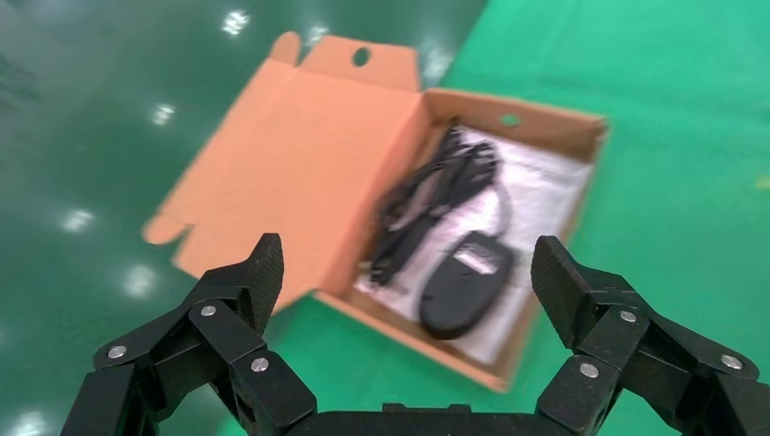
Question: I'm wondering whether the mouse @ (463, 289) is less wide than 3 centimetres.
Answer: No.

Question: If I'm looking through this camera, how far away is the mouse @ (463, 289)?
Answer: About 34.6 centimetres.

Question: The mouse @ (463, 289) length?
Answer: About 10.1 centimetres.

